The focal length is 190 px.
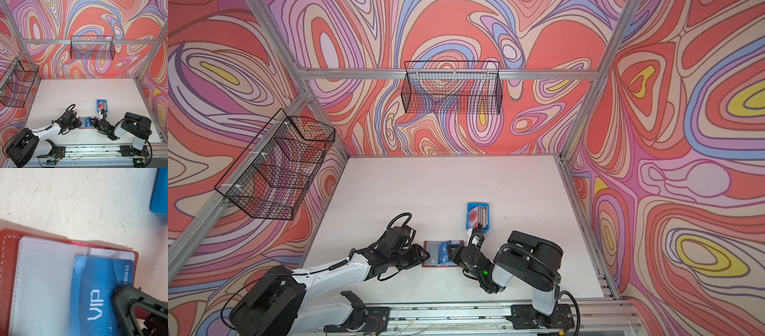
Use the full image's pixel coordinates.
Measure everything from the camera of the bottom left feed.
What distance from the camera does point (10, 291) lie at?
0.082 m

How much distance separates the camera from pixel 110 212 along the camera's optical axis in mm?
163

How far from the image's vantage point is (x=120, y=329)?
0.163 meters

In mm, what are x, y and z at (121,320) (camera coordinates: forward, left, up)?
(153, -25, -47)

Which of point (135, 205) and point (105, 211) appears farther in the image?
point (135, 205)

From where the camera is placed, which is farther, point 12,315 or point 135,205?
point 135,205

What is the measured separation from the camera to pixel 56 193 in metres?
0.111

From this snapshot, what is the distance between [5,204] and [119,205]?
0.359 ft

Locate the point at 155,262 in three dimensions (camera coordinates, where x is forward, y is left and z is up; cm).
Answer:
(26.6, -7.7, -1.4)

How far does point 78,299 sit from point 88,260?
25mm

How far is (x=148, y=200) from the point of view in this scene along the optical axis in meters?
0.221

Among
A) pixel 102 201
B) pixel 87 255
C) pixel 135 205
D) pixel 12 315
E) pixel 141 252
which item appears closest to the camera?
pixel 12 315

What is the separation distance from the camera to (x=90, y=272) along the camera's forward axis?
13.3cm

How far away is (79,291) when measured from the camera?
12.6 centimetres

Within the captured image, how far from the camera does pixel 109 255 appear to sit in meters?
0.149

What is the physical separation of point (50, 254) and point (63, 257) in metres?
0.011

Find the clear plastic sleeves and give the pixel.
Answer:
(44, 294)

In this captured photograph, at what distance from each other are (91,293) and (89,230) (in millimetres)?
41
